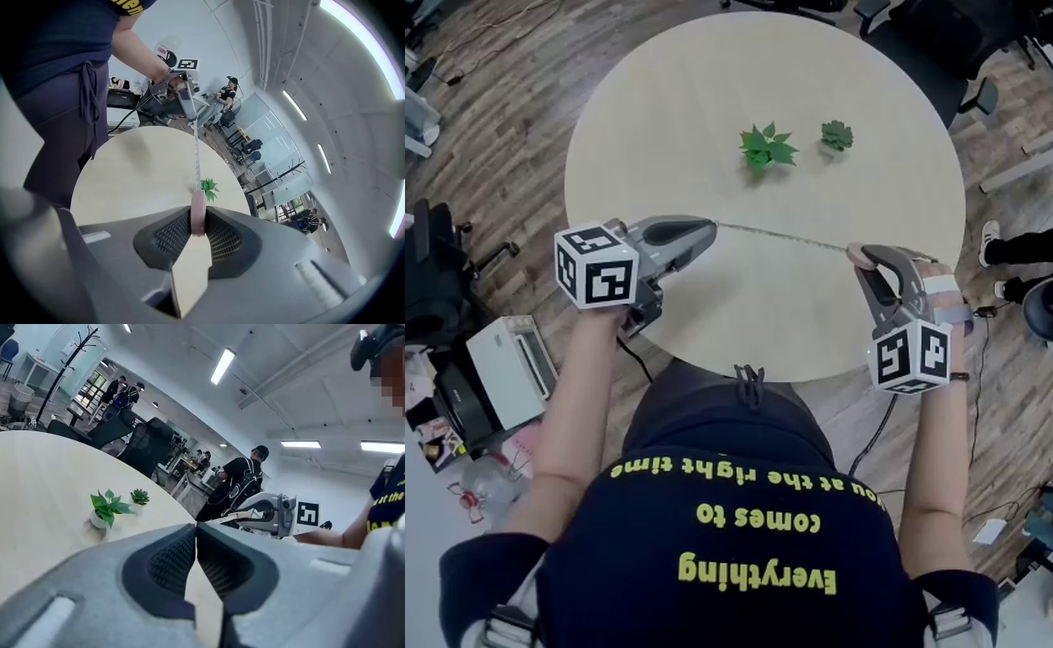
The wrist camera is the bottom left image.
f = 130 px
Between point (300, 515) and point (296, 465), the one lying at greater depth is point (296, 465).
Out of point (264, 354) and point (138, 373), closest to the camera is point (264, 354).
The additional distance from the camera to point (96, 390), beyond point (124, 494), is 2.49 m.
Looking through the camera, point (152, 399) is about 3.71 m away.
